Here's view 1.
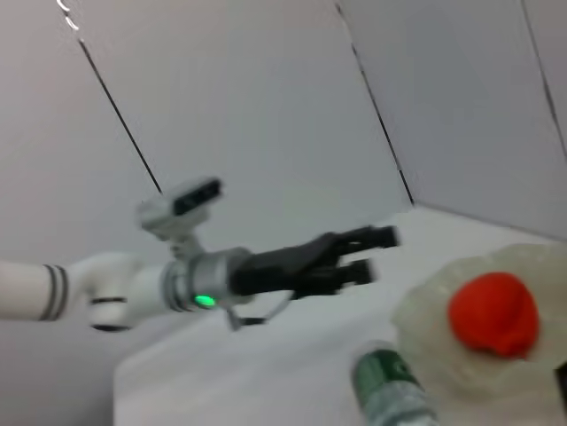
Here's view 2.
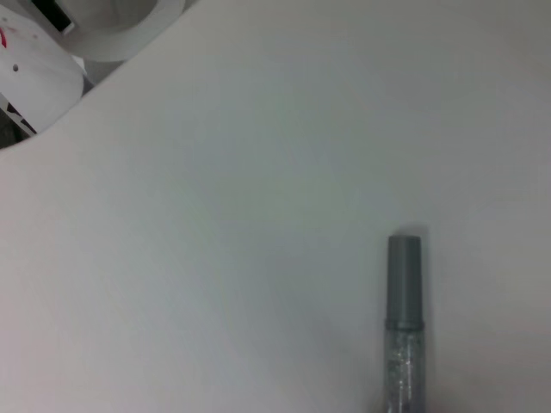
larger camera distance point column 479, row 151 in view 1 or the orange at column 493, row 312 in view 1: point column 479, row 151 in view 1
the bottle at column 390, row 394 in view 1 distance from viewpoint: 17.5 in
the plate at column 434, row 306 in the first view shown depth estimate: 23.0 in
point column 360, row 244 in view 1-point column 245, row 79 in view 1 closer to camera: point column 360, row 244 in view 1
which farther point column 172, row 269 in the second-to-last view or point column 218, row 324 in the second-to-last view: point column 218, row 324 in the second-to-last view
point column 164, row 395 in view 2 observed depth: 7.3 in
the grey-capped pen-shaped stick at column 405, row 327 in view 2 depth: 7.3 in
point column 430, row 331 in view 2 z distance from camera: 7.4 in
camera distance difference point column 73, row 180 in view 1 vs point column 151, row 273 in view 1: 7.3 in
